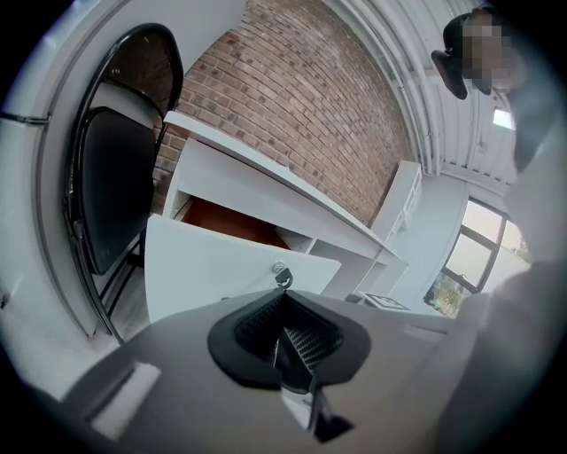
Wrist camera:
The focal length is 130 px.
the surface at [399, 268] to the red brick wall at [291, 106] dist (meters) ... 1.792
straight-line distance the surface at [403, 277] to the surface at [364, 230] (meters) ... 1.855
